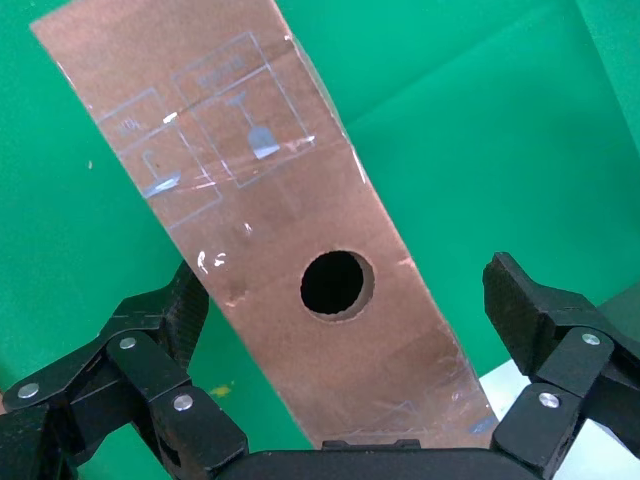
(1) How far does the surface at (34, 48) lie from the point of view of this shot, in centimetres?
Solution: 29.9 centimetres.
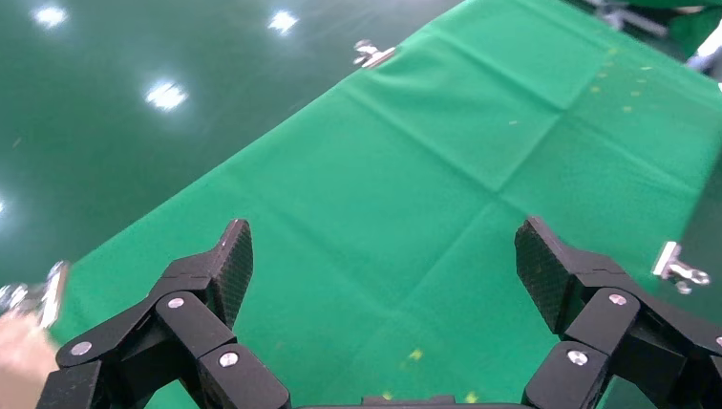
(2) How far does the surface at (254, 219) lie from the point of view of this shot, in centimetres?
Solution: 56.3 centimetres.
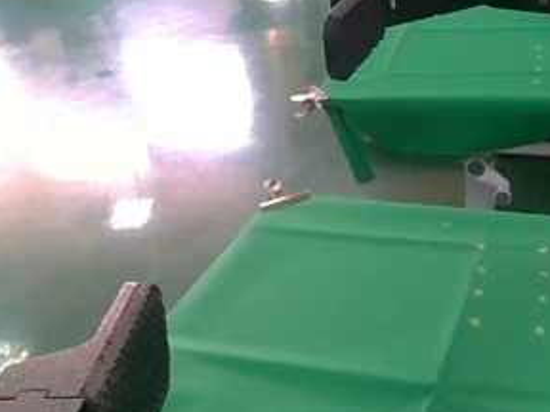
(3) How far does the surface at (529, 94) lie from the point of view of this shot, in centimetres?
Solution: 154.3 centimetres.
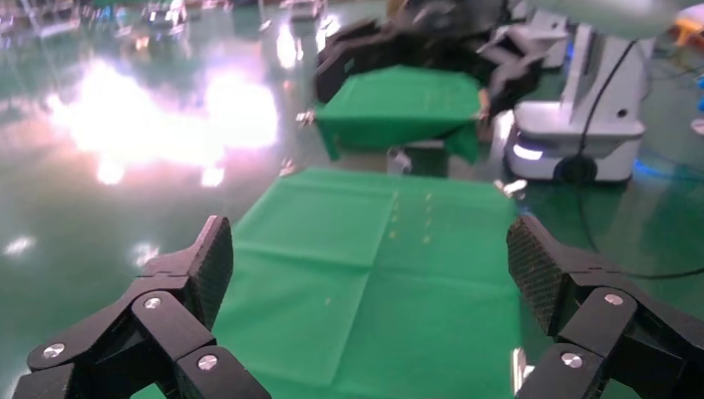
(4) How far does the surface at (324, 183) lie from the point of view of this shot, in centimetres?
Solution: 113.7 centimetres.
